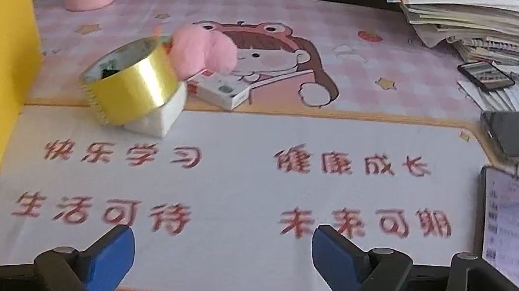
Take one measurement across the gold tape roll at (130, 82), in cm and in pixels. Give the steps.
Physical size ~ 7.6 cm
Edge pixels: (89, 103), (169, 62)
Size in pixels = sqrt((169 - 89)**2 + (103 - 62)**2) = 90 px
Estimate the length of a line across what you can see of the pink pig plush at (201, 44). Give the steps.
Physical size ~ 4.7 cm
Edge pixels: (199, 25), (205, 69)
Size in pixels = sqrt((205 - 199)**2 + (69 - 25)**2) = 44 px
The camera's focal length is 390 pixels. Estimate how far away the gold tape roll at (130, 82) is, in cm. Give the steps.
Distance from the camera = focal length * physical size / size in pixels = 390 * 7.6 / 90 = 32.9 cm
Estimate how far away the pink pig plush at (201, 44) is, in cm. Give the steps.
Distance from the camera = focal length * physical size / size in pixels = 390 * 4.7 / 44 = 41.7 cm
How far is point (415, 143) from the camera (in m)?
0.334
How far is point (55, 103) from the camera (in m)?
0.373
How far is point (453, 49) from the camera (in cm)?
51.1
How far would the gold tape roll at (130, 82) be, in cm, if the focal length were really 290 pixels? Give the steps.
Distance from the camera = focal length * physical size / size in pixels = 290 * 7.6 / 90 = 24.5 cm
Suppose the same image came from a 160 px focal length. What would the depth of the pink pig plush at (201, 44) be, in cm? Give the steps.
Distance from the camera = focal length * physical size / size in pixels = 160 * 4.7 / 44 = 17.1 cm
